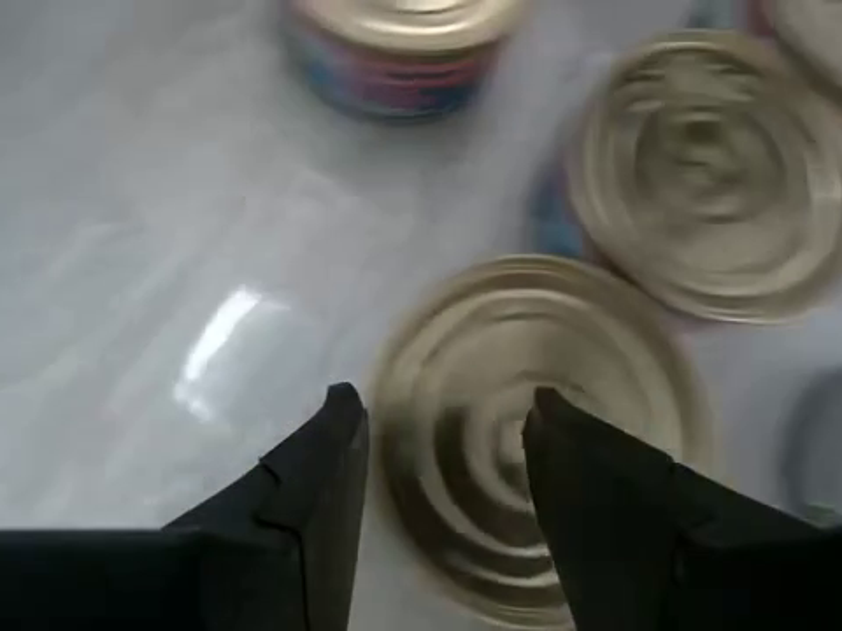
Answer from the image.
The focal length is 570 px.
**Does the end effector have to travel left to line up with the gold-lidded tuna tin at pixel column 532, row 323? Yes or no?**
no

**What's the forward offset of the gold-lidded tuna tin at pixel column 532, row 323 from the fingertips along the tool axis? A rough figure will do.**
About 4 centimetres, forward only.

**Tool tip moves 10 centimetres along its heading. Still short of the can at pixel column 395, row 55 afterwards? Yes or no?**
no

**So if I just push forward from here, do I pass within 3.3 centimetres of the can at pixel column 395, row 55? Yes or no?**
no

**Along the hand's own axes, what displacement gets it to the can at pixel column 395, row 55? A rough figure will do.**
It's 1 centimetre to the left, 7 centimetres up and 8 centimetres forward.

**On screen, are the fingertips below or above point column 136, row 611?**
In the photo, the fingertips are above point column 136, row 611.

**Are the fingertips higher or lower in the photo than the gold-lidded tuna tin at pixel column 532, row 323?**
In the photo, the fingertips appear lower than the gold-lidded tuna tin at pixel column 532, row 323.

